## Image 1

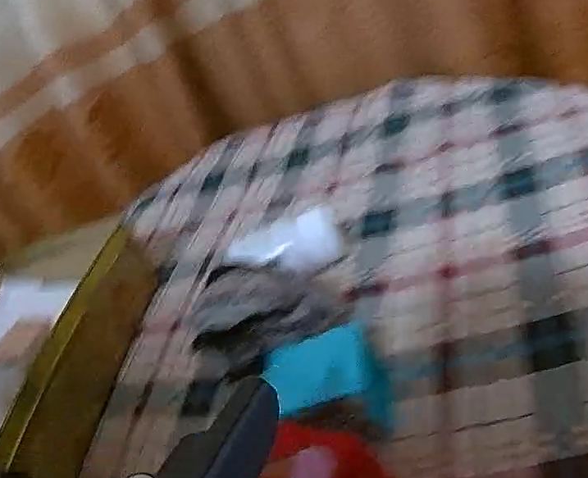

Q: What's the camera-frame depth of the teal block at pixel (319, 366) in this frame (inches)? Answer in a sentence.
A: From the lens, the teal block at pixel (319, 366) is about 6.9 in away.
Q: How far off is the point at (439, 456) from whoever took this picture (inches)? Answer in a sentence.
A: The camera is separated from the point at (439, 456) by 6.2 in.
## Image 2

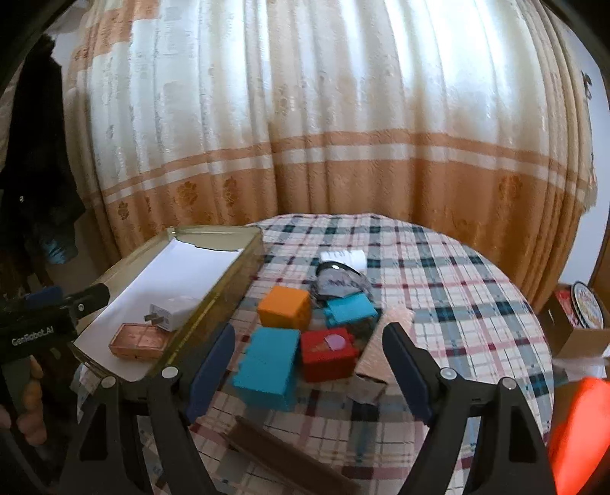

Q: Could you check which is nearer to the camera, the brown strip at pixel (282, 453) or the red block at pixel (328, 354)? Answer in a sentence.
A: Of the brown strip at pixel (282, 453) and the red block at pixel (328, 354), the camera is closer to the brown strip.
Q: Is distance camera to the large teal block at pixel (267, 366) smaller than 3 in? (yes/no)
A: no
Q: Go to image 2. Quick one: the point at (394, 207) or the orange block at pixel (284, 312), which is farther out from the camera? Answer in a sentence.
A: Of the pair the orange block at pixel (284, 312) and the point at (394, 207), the one farther out is the point at (394, 207).
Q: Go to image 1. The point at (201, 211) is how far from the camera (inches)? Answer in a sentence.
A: The picture puts the point at (201, 211) at a depth of 16.0 in.
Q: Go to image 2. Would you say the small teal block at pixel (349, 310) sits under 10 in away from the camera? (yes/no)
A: yes
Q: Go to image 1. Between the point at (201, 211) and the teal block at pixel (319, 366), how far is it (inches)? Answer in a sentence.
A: The distance from the teal block at pixel (319, 366) to the point at (201, 211) is 10.0 in.
